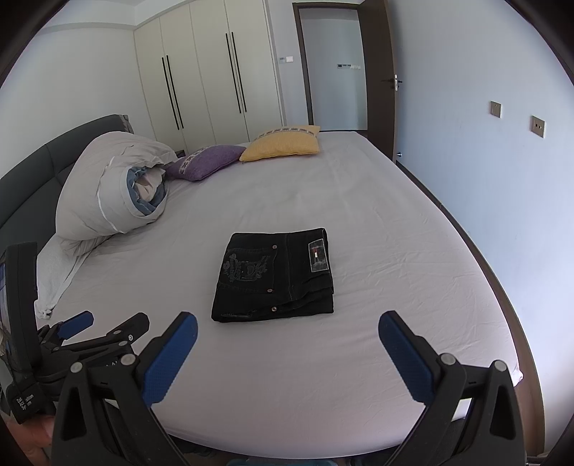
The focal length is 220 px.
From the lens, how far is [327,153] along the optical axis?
3.655 feet

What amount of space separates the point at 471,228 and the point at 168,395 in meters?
1.83

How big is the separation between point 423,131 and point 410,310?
6.558 ft

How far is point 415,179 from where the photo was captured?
6.342 feet

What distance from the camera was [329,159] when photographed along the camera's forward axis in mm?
1034

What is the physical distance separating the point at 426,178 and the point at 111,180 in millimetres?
2334

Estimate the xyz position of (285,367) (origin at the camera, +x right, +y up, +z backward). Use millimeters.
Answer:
(-4, -208, -342)

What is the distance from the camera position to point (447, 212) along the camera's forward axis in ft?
4.80

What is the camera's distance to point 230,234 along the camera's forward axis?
661mm

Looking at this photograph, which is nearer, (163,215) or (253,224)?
(253,224)

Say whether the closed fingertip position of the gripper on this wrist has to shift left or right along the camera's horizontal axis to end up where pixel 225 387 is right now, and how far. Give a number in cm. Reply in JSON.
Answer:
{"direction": "left", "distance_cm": 11.1}

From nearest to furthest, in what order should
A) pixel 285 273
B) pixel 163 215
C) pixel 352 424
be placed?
pixel 352 424 < pixel 285 273 < pixel 163 215

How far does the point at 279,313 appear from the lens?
412 millimetres

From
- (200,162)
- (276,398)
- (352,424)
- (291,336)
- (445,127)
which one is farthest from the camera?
(445,127)

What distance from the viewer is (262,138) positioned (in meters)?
1.17

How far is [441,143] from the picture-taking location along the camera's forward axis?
4.433 feet

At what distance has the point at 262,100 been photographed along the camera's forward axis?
2.08 m

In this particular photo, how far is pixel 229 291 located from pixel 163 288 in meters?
0.23

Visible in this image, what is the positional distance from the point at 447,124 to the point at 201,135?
2655 millimetres

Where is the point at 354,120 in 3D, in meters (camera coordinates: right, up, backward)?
(1.245, 2.396, -3.456)

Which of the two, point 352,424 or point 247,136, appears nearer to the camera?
point 352,424

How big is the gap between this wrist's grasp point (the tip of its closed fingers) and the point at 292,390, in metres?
0.27

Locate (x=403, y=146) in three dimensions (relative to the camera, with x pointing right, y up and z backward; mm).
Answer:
(1313, 1158, -2050)

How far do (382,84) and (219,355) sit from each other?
294.8 cm

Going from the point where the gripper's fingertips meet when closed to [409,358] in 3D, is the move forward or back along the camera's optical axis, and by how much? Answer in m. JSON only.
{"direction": "back", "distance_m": 0.052}

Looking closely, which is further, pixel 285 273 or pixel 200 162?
pixel 200 162

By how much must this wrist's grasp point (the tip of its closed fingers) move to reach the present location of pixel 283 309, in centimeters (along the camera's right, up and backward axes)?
(-0.9, -8.0, -28.1)
